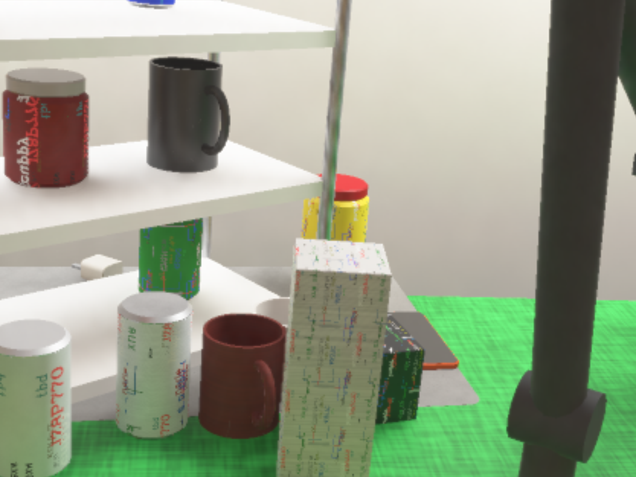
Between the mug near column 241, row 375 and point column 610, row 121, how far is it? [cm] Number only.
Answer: 44.3
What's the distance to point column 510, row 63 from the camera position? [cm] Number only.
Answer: 154.4
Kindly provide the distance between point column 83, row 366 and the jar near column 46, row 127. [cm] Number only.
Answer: 23.8
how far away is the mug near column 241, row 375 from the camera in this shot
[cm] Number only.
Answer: 90.7
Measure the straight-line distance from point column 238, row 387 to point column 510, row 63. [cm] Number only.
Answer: 84.2
